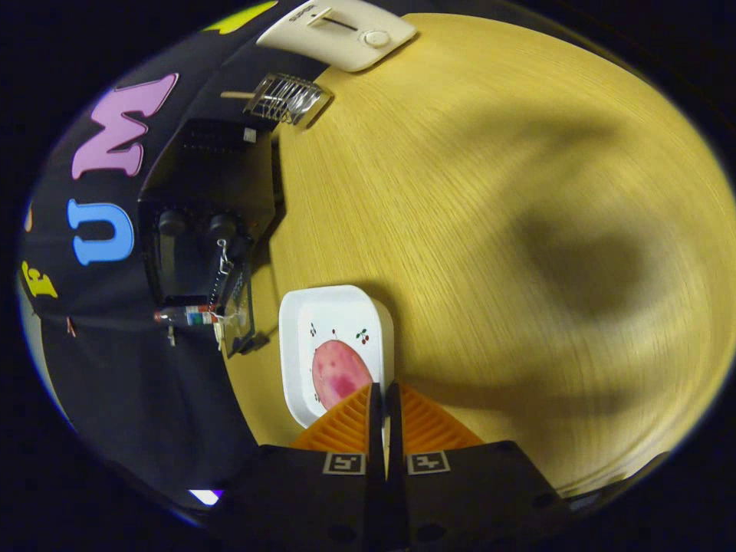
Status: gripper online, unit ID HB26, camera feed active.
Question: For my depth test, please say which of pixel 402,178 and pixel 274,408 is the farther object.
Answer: Pixel 274,408

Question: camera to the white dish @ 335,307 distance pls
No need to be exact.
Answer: 8 inches

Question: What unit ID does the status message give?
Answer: HB26

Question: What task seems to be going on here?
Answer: Moving a dish or the pink item in it

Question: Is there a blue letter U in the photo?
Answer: Yes, there is a blue letter U on the dark background.

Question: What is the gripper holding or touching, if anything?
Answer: It seems to be at the edge of the white dish, though it's hard to tell if it is gripping it.

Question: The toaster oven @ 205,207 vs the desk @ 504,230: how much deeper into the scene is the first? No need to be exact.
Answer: 4 inches

